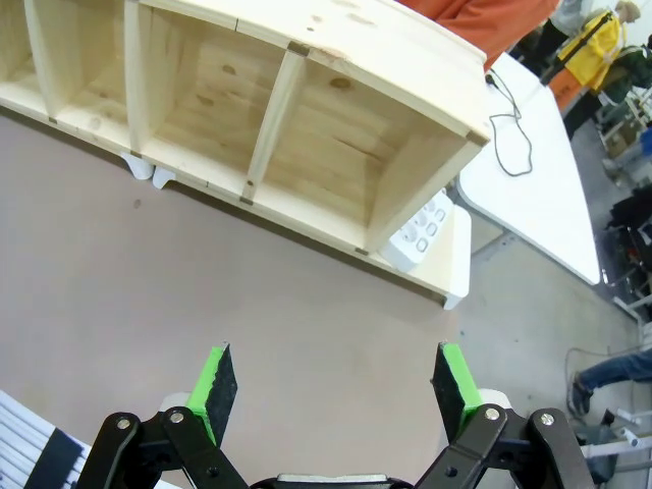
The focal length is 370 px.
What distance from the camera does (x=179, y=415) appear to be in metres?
0.092

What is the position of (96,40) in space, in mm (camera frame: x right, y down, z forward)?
(-386, -357, 458)

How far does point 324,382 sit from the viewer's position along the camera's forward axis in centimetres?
51.5

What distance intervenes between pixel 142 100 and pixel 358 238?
0.371 meters

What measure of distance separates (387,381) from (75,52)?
0.727 metres

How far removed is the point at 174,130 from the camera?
52.5 cm

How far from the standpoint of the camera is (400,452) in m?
0.503

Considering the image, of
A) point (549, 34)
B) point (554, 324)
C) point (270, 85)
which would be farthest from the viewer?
point (549, 34)

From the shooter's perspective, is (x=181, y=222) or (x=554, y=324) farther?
(x=554, y=324)

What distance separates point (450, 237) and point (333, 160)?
0.845 ft

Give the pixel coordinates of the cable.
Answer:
[517, 117]

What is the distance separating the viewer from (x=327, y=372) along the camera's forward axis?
0.523 metres

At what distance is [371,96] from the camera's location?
1.730ft

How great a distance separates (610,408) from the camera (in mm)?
1974

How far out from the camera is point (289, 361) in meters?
0.513

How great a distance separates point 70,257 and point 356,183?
0.468 metres

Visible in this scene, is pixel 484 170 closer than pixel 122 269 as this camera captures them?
No

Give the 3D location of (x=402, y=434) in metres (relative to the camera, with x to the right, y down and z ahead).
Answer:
(0.119, 0.281, 0.517)

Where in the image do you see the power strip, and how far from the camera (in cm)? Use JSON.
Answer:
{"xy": [420, 232], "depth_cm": 58.3}
